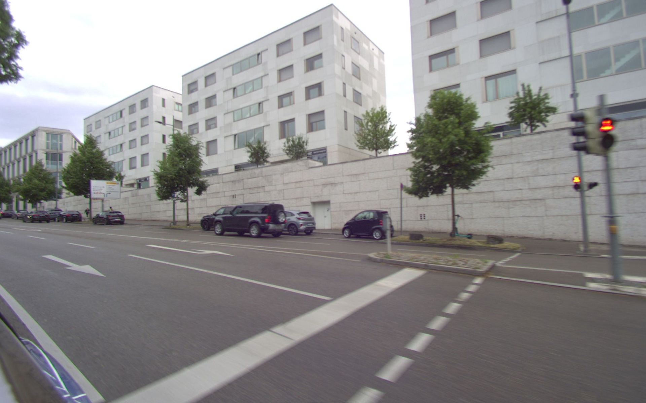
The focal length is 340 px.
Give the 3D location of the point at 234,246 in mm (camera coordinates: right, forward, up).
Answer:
(-3602, 14385, -1916)

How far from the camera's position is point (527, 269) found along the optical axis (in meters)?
7.75

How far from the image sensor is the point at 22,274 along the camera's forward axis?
25.1ft

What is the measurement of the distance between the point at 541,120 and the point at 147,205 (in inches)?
1690

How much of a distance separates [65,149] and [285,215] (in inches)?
2991

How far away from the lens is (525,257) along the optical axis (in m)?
12.6

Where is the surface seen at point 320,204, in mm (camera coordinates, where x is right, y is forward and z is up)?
(230, 28150, -346)

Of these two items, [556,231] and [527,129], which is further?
[527,129]

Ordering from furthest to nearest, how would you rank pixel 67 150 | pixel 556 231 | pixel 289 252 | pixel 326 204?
1. pixel 67 150
2. pixel 326 204
3. pixel 556 231
4. pixel 289 252

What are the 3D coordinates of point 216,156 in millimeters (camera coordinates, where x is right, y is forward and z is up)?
(-13365, 44053, 5593)

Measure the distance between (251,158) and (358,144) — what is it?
14959mm

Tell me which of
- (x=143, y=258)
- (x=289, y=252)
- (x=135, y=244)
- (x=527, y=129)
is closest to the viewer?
(x=143, y=258)

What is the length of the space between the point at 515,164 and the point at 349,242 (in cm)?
1098

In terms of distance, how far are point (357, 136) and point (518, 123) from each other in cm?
1863

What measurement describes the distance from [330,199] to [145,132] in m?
40.8

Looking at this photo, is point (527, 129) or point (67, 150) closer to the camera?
point (527, 129)

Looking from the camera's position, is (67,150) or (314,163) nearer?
(314,163)

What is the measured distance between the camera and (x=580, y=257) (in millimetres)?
12610

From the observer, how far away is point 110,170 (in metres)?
40.2

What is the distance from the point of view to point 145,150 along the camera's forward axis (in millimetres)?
53949

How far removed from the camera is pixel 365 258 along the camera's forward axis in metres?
9.78

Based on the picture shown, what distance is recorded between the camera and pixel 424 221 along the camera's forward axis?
75.1ft

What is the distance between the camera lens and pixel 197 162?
2787 cm
